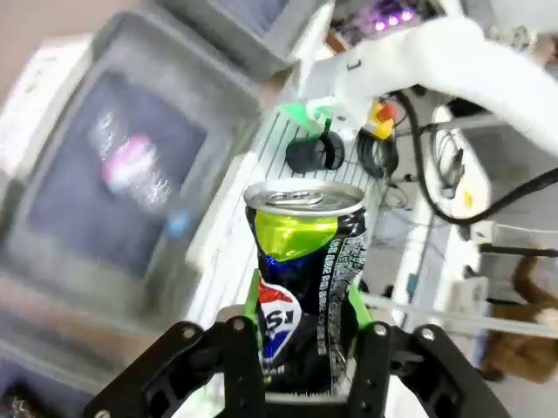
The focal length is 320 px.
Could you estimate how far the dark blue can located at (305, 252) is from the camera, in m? Around 0.112 m.
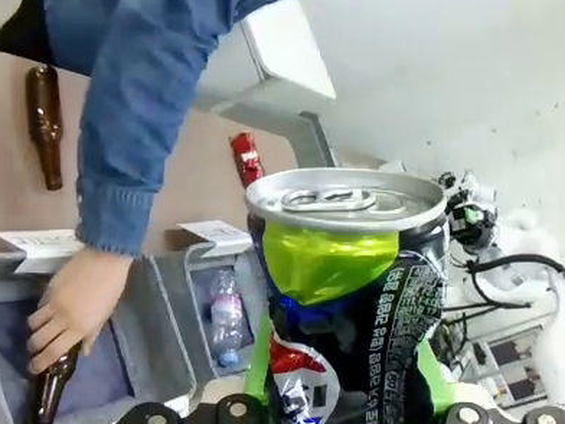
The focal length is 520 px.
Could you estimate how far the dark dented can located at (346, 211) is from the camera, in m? Around 0.119 m.
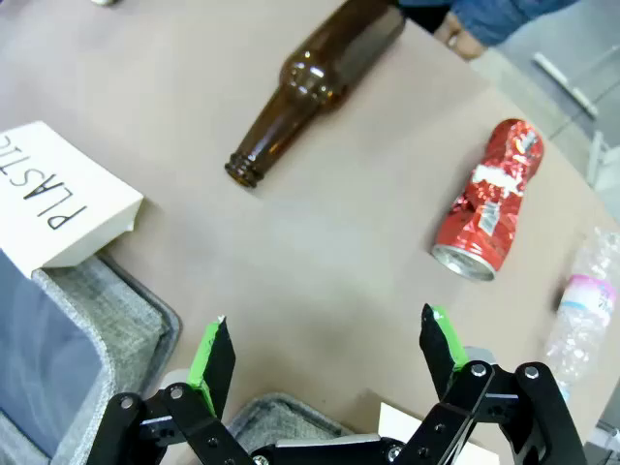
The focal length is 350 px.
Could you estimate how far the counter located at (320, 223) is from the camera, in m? Around 0.257 m.
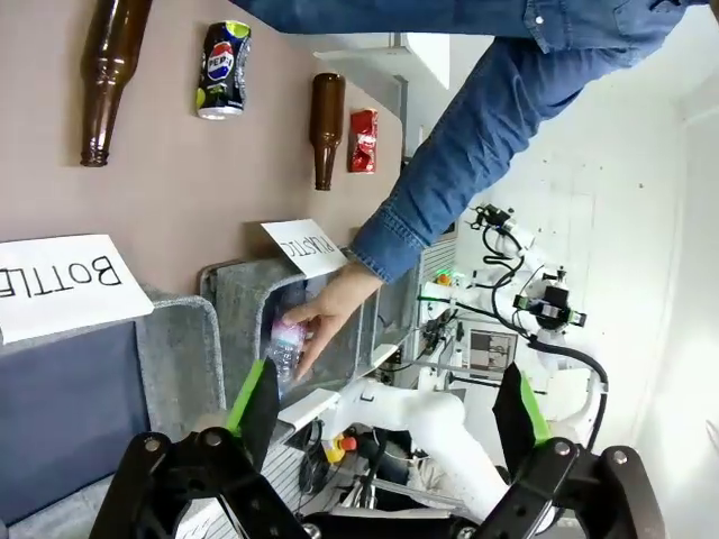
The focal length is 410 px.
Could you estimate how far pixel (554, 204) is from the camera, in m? Around 3.131 m.
